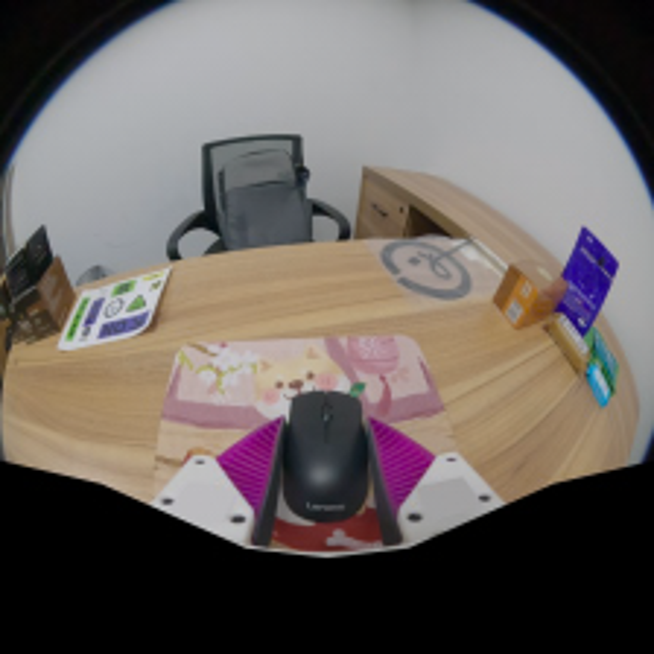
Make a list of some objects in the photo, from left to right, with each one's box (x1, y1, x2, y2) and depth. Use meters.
1. pink cartoon mouse pad: [155, 336, 455, 552], 0.204 m
2. black office chair: [166, 134, 350, 260], 0.788 m
3. gray backpack: [216, 149, 312, 251], 0.798 m
4. wooden drawer cabinet: [356, 178, 409, 239], 0.966 m
5. brown cardboard box: [493, 260, 566, 327], 0.266 m

